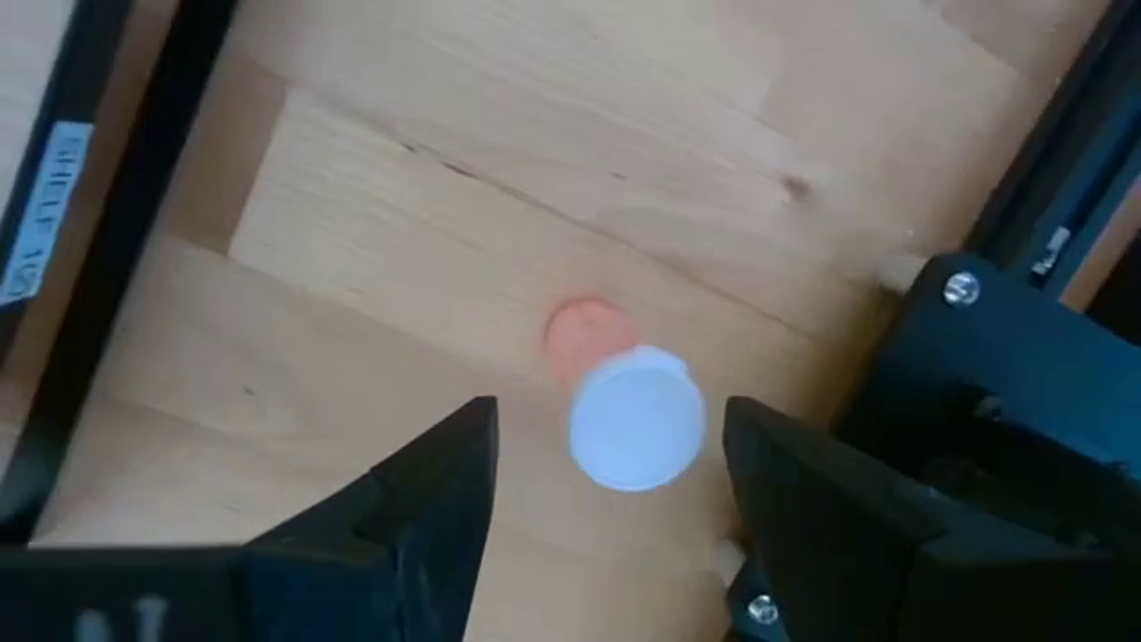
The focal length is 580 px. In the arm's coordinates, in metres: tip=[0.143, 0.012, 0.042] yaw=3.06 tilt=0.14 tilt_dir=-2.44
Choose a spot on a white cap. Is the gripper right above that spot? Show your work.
White cap: at (639, 403)
Spot straight below the gripper: (625, 414)
Error right in the picture ~ 0.003 m
Error up in the picture ~ 0.002 m
Picture right, in the arm's axes = (cos(yaw), sin(yaw)) = (cos(3.06), sin(3.06)) = (-0.997, 0.082)
Picture up, in the arm's axes = (-sin(yaw), cos(yaw)) = (-0.082, -0.997)
Move = error right * picture right + error up * picture up = 0.003 * (-0.997, 0.082) + 0.002 * (-0.082, -0.997) = (-0.003, -0.002) m
New position = tip + move = (0.143, 0.012) + (-0.003, -0.002) = (0.140, 0.010) m
Distance to move = sqrt((-0.003)**2 + (-0.002)**2) = 0.004 m
Lined up (within 0.02 m)? 0.004 < 0.02, so yes
